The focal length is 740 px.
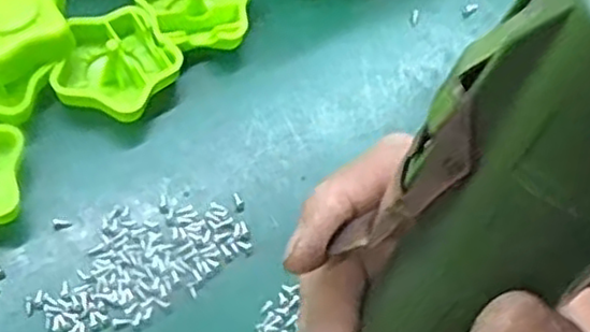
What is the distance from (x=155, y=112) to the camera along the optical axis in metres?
0.40

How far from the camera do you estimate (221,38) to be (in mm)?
411

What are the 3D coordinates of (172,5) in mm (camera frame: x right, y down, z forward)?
(-71, -92, 430)

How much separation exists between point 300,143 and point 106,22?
0.406ft

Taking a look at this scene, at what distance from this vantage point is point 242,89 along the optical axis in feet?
1.37

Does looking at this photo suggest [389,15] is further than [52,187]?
Yes

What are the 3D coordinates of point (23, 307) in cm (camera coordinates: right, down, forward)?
(-12.7, 6.6, 33.3)

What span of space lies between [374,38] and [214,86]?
0.10 metres

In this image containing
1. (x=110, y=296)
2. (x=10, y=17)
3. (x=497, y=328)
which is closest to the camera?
(x=497, y=328)

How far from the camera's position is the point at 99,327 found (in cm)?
33.4

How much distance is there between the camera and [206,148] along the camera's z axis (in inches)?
15.57

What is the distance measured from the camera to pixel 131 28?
409 millimetres

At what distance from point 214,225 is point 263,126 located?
6.8 centimetres

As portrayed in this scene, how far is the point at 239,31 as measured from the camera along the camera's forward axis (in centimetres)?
41.4

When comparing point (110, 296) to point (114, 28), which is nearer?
point (110, 296)

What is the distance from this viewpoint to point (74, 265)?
1.136 feet

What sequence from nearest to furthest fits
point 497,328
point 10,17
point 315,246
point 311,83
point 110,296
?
point 497,328 < point 315,246 < point 110,296 < point 10,17 < point 311,83

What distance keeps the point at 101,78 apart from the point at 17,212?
0.298 ft

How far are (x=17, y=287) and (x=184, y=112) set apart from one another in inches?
5.18

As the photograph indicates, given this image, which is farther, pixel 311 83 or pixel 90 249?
pixel 311 83

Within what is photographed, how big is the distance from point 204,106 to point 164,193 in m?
0.06

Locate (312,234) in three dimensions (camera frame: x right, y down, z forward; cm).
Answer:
(0.4, 1.8, 19.9)

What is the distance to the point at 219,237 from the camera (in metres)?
0.36
